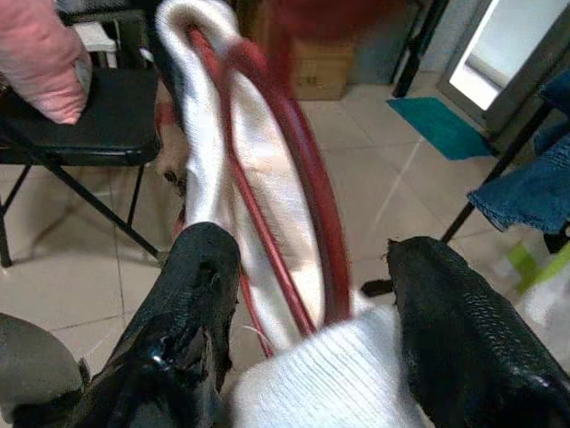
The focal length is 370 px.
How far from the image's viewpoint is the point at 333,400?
0.070 metres

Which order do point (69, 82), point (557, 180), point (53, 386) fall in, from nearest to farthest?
1. point (53, 386)
2. point (557, 180)
3. point (69, 82)

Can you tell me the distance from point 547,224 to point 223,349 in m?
0.693

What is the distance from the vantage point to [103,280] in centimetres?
98.4

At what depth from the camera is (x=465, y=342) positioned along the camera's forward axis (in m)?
0.063

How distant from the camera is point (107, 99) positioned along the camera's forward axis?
2.994 ft

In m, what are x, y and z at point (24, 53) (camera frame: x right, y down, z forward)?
(-0.516, -0.319, 0.736)

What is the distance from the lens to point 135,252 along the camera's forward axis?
3.475 feet

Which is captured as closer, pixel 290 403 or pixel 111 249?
pixel 290 403

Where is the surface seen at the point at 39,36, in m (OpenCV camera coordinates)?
(-0.492, -0.356, 0.744)

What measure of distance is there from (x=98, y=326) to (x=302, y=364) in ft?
3.209

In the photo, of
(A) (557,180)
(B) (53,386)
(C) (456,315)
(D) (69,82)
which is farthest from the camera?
(D) (69,82)

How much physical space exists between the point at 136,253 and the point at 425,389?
3.567 ft

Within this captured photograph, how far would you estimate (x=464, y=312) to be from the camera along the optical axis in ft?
0.217

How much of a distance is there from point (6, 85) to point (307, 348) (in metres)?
1.118

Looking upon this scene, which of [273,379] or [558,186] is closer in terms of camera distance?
[273,379]

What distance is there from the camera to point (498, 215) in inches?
24.63

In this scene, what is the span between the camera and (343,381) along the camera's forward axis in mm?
71

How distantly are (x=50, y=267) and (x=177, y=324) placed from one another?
111.6 centimetres

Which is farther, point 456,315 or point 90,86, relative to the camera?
point 90,86

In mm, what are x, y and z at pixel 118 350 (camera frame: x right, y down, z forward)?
(-27, 23, 62)

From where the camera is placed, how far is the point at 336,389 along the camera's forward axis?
71mm

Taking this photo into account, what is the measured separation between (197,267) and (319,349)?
3.0 cm
